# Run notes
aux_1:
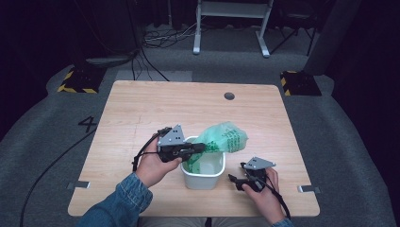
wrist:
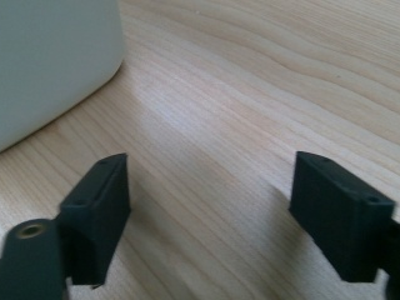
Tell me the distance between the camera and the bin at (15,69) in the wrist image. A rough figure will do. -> 10 cm
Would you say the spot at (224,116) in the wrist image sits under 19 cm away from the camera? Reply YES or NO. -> YES
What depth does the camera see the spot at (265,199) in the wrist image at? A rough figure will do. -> 11 cm
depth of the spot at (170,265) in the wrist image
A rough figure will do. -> 10 cm
